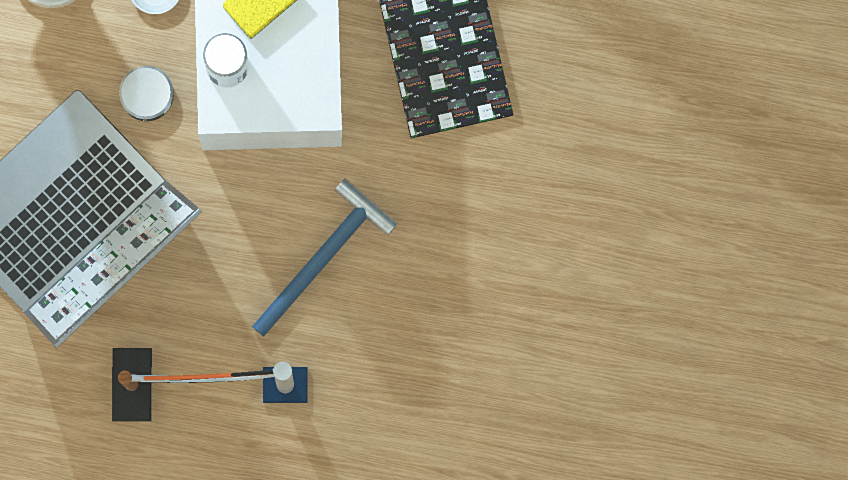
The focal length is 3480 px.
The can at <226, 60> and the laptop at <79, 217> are 1.5 ft apart.
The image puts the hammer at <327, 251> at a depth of 18.0 ft.
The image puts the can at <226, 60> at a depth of 17.1 ft.
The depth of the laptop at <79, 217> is 18.0 ft.
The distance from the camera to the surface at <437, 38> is 18.1 ft.
